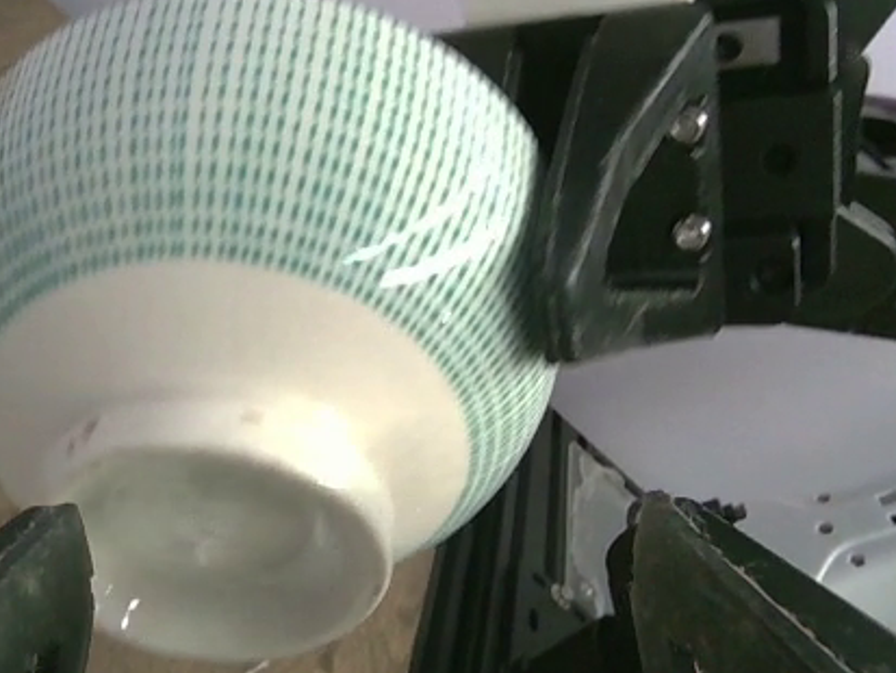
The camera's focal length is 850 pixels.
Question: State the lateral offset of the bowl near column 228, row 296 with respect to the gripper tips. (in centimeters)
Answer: left 1.6 cm

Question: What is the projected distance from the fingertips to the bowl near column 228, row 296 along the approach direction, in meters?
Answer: approximately 0.019 m

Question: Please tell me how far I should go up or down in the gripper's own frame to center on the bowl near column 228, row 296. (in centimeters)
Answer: up 2.3 cm

